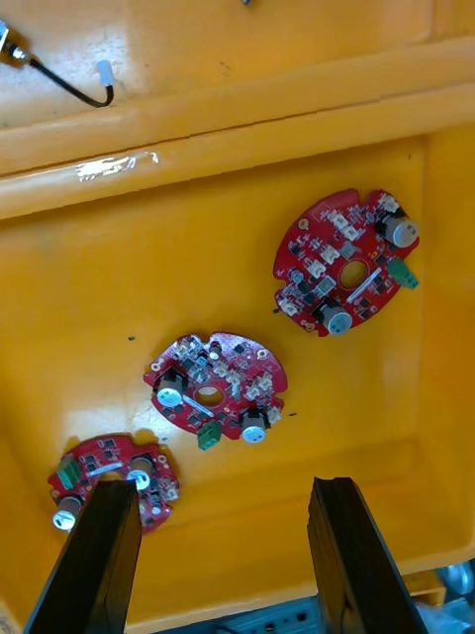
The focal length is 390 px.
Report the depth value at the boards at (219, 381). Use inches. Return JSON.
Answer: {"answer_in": 10.1}
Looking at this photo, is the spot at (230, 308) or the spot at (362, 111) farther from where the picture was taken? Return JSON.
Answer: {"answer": "spot at (230, 308)"}
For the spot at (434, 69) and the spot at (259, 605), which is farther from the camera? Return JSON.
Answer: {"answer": "spot at (259, 605)"}
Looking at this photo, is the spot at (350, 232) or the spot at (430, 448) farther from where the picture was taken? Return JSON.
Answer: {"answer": "spot at (430, 448)"}
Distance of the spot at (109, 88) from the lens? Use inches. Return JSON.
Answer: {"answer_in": 7.6}
